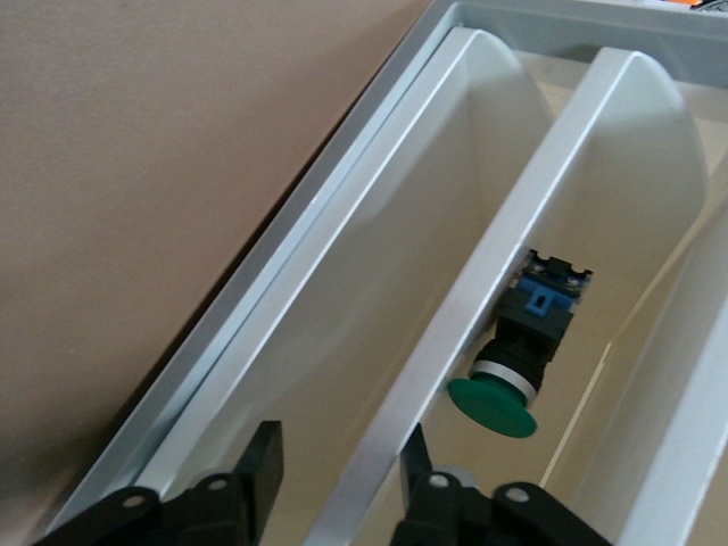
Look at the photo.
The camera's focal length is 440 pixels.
The distance from the camera to the green button at column 519, row 358 is eighteen centimetres.
Measured from the camera, the drawer at column 375, row 295 is twenty-two centimetres away.
Along the camera's viewing axis, the spot at pixel column 157, row 58 is eleven centimetres out.
